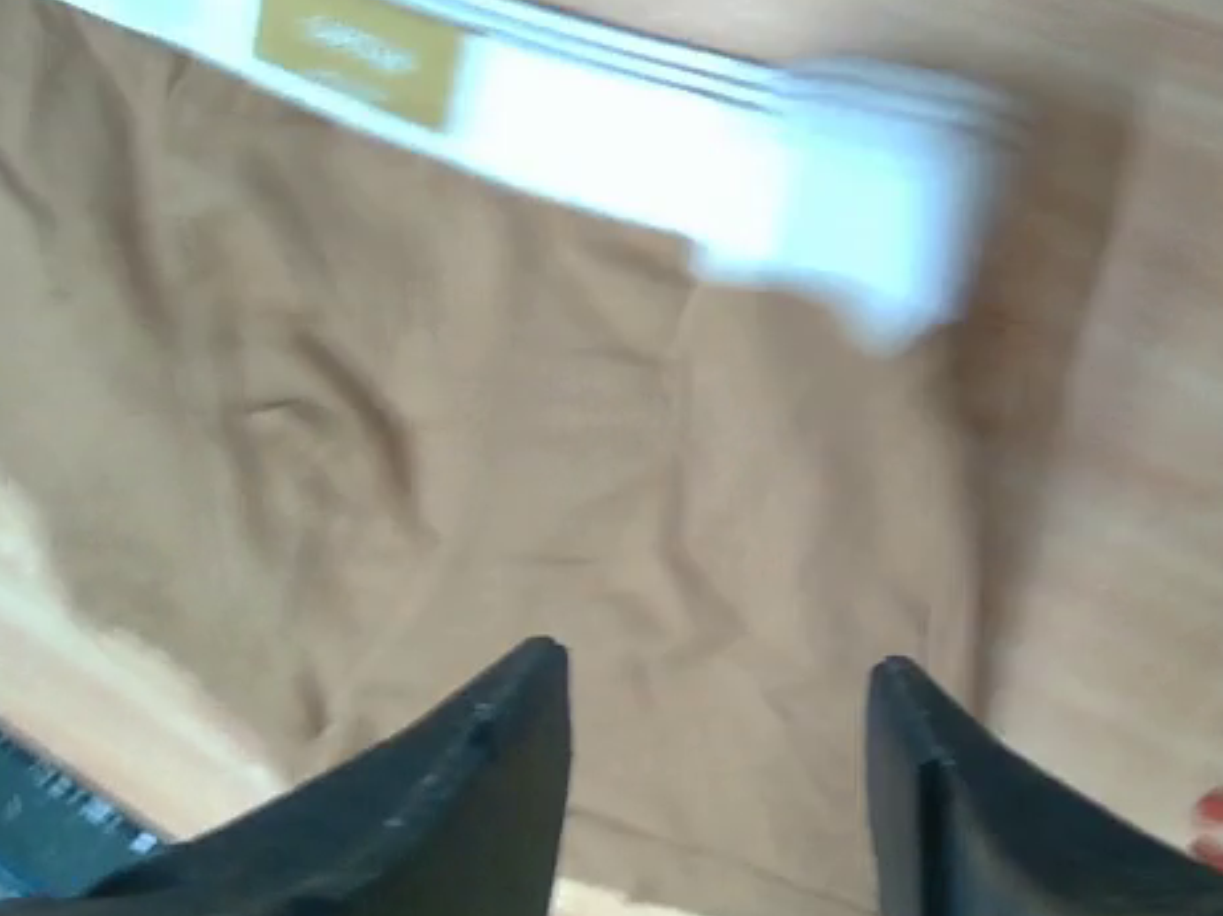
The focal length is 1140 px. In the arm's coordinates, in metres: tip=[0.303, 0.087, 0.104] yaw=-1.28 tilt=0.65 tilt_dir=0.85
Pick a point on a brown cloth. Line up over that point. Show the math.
Brown cloth: pixel (386, 418)
Going straight down, the gripper lands at: (914, 469)
Error right in the image ≈ -0.137 m
Error up in the image ≈ -0.001 m
Image right, in the arm's axes = (cos(yaw), sin(yaw)) = (cos(-1.28), sin(-1.28)) = (0.287, -0.958)
Image up, in the arm's axes = (-sin(yaw), cos(yaw)) = (0.958, 0.287)
Move = error right × image right + error up × image up = -0.137 × (0.287, -0.958) + (-0.001) × (0.958, 0.287) = (-0.040, 0.131) m
Goal = tip + move = (0.303, 0.087) + (-0.040, 0.131) = (0.263, 0.218) m
Distance to move = √((-0.040)² + 0.131²) = 0.137 m
Lined up already (within 0.02 m)? 0.137 ≥ 0.02, so no
